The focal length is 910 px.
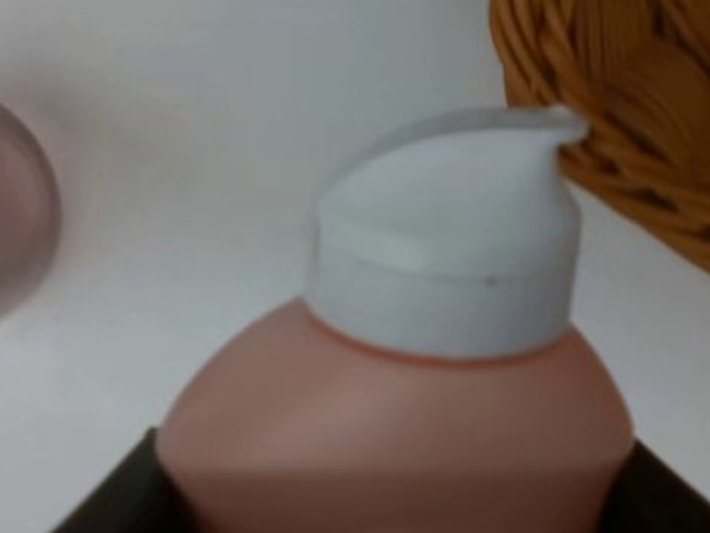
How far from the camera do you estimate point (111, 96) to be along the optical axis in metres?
0.240

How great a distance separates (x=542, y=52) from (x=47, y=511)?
0.118m

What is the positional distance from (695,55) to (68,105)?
160 mm

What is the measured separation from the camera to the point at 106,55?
23.7 centimetres

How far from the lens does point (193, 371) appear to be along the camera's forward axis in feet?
0.844

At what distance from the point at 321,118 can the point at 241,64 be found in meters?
0.025

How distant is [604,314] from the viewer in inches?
9.87

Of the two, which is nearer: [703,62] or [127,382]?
[703,62]

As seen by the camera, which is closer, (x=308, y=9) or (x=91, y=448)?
(x=91, y=448)

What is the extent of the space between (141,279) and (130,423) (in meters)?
0.042

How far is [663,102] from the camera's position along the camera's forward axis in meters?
0.201

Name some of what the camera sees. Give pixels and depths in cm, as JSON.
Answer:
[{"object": "bottle", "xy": [400, 462], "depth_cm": 9.7}]

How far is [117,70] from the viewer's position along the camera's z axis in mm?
238

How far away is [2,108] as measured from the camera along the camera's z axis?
0.237 metres

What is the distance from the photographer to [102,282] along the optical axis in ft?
0.826

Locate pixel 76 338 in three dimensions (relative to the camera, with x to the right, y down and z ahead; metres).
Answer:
(-0.078, 0.020, 0.256)

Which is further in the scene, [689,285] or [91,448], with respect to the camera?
[689,285]

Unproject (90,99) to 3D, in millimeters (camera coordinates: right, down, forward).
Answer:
(-70, -44, 240)
